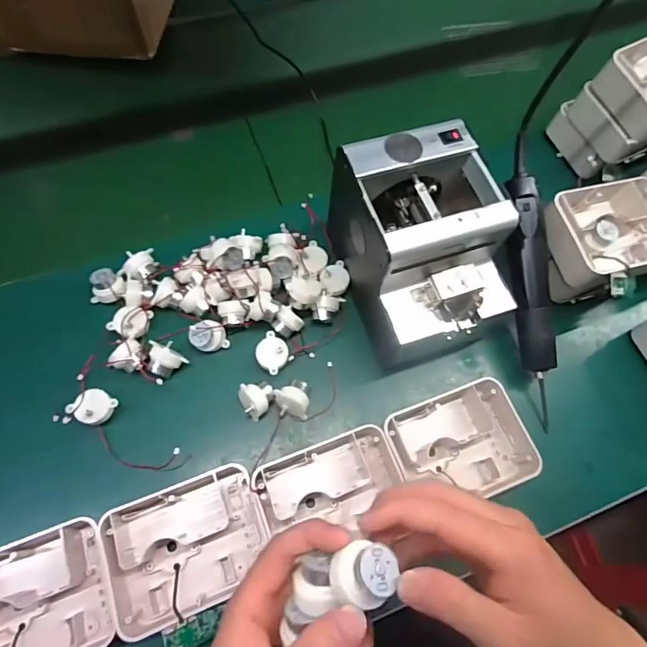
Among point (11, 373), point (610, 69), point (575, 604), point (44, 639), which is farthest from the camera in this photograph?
point (11, 373)

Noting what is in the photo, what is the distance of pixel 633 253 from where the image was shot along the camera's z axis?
18.60 inches

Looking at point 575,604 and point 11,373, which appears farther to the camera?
point 11,373

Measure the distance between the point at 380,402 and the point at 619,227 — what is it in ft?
1.003

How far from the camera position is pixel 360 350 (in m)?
0.474

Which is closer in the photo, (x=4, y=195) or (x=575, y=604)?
(x=575, y=604)

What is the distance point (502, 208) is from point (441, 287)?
0.276 ft

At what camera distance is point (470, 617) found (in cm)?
22.0

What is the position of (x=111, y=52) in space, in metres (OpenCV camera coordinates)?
(-0.294, -0.377, 0.613)

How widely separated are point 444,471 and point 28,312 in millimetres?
576

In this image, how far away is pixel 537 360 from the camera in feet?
1.467

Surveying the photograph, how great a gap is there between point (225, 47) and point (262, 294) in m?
0.632

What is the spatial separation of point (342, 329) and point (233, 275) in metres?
0.129

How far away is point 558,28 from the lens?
75.5 cm

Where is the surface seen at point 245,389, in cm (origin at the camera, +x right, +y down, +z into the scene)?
(-7.5, 6.3, 42.4)

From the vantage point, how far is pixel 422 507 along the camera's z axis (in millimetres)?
242

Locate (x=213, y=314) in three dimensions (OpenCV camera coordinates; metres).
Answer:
(-0.117, -0.010, 0.467)

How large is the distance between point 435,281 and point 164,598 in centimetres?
36.1

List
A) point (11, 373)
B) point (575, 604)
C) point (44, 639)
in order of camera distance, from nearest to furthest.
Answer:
point (575, 604) → point (44, 639) → point (11, 373)

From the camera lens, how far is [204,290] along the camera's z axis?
1.514 ft

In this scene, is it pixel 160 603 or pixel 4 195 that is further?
pixel 4 195

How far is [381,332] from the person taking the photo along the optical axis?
43.1cm

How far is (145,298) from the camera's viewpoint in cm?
45.5
